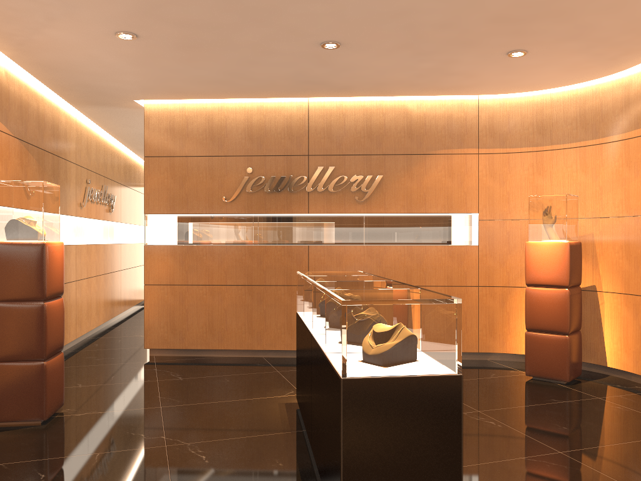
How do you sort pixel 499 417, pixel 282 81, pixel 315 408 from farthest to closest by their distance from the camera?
pixel 282 81
pixel 499 417
pixel 315 408

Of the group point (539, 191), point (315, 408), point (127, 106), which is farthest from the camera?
point (127, 106)

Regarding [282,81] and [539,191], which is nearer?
[282,81]

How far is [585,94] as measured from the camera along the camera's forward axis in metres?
6.41

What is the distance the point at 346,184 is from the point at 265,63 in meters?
2.00

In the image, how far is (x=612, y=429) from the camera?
14.5ft

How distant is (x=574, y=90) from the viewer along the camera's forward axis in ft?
21.3

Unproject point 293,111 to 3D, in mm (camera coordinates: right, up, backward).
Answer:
(-349, 1647, -7108)

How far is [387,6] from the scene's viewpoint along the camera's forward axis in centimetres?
428

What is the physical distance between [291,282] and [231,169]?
1640 mm

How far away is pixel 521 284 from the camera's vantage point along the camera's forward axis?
6855mm

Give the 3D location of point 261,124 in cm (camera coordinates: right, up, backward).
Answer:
(-76, 149, -713)

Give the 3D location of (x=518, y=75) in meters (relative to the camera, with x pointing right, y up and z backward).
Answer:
(2.16, 1.80, -6.06)

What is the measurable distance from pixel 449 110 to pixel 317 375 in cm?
457

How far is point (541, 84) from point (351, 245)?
293cm

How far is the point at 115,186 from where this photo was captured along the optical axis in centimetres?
1026

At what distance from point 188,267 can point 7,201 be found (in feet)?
9.40

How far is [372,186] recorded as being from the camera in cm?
699

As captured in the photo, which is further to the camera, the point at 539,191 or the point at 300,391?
the point at 539,191

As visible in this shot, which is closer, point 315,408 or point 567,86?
point 315,408

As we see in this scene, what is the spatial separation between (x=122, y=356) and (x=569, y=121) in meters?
6.29

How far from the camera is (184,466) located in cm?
372

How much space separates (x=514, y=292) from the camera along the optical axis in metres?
6.89
